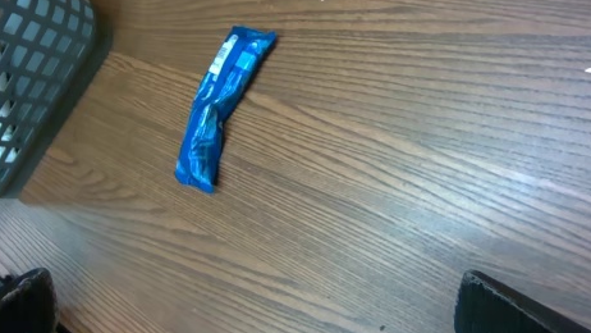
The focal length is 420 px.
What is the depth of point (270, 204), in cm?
42.9
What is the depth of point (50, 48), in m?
0.536
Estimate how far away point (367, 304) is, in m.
0.366
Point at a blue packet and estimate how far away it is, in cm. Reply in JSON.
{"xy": [247, 44], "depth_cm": 44.5}
